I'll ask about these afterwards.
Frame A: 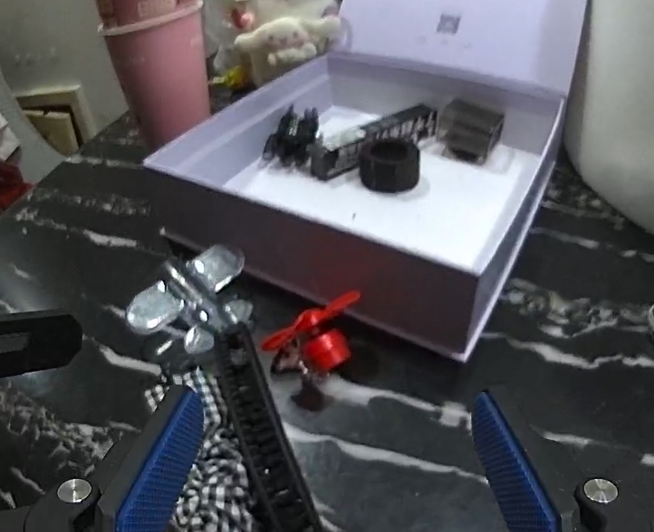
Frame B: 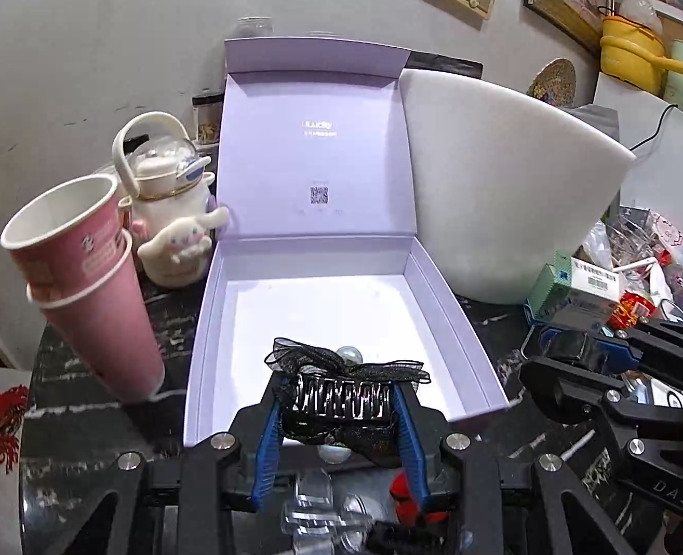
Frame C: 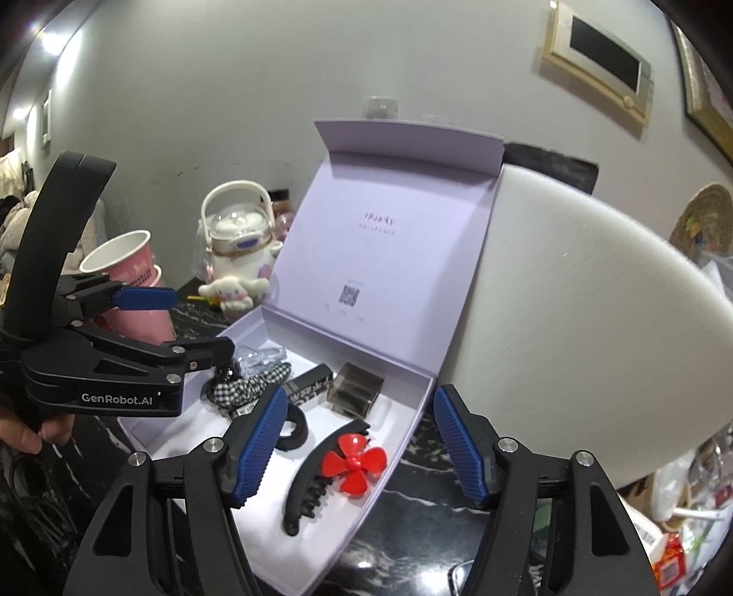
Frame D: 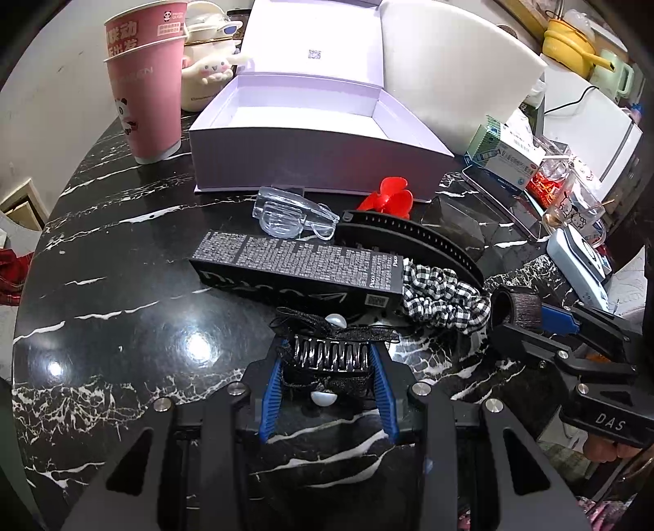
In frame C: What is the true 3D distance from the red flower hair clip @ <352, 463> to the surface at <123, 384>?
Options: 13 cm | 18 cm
18 cm
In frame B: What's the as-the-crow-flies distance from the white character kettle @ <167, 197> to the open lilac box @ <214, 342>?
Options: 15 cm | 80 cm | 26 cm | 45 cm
15 cm
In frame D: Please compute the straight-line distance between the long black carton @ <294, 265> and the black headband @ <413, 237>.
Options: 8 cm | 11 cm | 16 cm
8 cm
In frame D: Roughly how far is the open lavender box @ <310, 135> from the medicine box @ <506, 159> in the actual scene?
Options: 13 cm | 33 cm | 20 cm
33 cm
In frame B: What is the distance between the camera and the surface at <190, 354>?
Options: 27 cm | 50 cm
27 cm
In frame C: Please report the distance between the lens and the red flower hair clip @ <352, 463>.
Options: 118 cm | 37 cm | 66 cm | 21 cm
21 cm
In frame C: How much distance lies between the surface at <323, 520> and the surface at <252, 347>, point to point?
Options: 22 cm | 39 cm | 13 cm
22 cm
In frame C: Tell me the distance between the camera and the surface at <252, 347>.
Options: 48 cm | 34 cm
34 cm
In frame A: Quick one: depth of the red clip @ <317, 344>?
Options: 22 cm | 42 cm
22 cm
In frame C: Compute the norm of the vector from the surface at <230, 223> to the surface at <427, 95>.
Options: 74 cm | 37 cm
37 cm
